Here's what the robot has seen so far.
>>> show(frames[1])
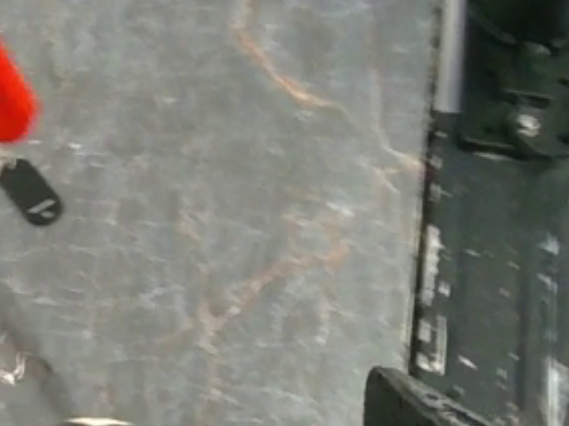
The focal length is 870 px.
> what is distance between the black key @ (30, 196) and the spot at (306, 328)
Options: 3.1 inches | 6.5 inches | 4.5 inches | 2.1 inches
6.5 inches
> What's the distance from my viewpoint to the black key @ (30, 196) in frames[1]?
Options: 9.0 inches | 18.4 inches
18.4 inches
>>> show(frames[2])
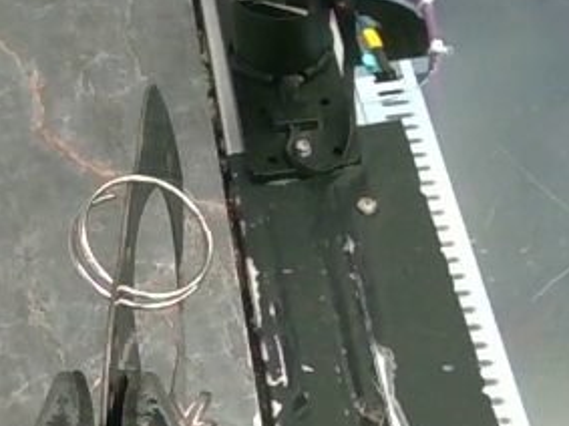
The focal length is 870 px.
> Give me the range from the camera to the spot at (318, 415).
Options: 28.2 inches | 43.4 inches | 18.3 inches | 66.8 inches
18.3 inches
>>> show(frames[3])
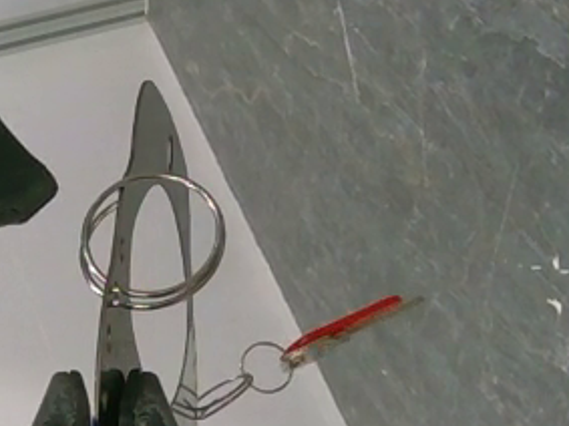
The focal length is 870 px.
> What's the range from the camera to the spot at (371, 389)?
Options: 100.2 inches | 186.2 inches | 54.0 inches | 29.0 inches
29.0 inches
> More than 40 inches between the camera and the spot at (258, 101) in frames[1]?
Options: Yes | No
No
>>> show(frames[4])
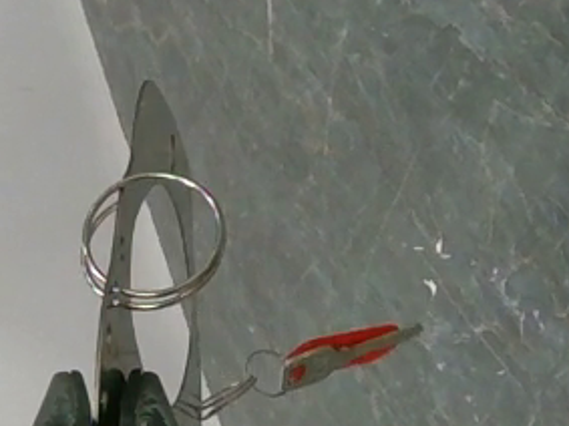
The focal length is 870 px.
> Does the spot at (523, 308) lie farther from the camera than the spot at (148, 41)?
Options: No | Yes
No
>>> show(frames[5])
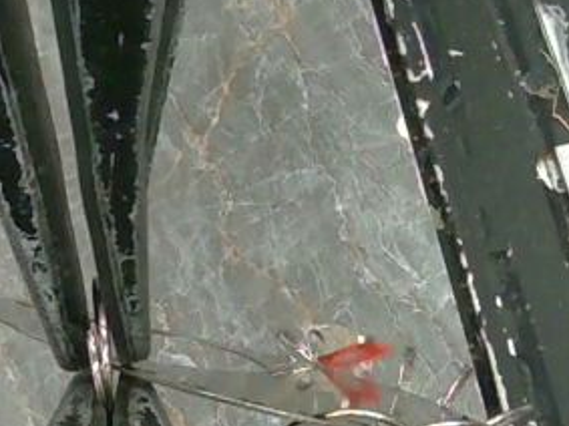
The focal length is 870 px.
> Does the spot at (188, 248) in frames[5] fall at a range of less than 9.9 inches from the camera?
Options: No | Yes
No
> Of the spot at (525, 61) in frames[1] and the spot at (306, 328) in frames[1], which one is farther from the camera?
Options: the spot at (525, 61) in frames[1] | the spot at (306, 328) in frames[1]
the spot at (525, 61) in frames[1]
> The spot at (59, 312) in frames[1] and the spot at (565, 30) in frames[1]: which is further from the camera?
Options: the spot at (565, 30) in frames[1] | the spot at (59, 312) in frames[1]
the spot at (565, 30) in frames[1]
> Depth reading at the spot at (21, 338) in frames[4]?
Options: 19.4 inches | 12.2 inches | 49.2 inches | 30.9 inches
30.9 inches
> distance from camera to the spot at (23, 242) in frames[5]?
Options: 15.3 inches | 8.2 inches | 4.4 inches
4.4 inches
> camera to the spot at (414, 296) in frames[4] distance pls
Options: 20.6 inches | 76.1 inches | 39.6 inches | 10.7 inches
20.6 inches
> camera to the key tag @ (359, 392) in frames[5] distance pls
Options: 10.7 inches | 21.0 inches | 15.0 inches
15.0 inches
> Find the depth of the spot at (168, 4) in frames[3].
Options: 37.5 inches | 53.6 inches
37.5 inches
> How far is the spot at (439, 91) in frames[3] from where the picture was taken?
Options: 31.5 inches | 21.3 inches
21.3 inches
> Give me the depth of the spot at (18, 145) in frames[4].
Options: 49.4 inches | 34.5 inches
34.5 inches
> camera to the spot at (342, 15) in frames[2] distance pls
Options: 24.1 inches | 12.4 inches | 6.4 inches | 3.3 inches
24.1 inches
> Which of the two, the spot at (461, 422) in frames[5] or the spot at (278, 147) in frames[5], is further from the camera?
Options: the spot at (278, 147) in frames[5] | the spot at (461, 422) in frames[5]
the spot at (278, 147) in frames[5]
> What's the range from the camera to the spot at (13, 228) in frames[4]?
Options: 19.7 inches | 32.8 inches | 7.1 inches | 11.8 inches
32.8 inches
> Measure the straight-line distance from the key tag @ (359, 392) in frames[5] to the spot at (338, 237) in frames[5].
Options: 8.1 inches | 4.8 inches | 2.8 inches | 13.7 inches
2.8 inches
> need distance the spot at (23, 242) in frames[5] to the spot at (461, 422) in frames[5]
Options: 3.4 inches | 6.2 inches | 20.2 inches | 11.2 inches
11.2 inches
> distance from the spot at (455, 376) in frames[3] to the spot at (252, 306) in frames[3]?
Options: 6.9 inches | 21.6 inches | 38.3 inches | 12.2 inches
12.2 inches
